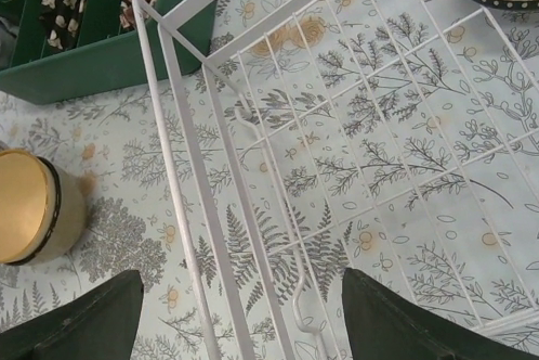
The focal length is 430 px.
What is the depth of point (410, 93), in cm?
30.9
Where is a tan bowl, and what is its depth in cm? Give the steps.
Location: (24, 206)
Endpoints: (24, 151), (24, 264)
Size in pixels = 264 − 151 = 113 px
True size ≈ 10.7 cm
Depth = focal length × true size ÷ size in pixels = 430 × 10.7 ÷ 113 = 40.7 cm
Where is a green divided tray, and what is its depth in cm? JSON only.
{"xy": [106, 62], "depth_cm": 40.9}
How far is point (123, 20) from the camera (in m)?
0.380
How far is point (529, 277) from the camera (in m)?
0.250
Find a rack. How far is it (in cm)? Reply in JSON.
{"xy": [457, 215], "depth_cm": 27.7}
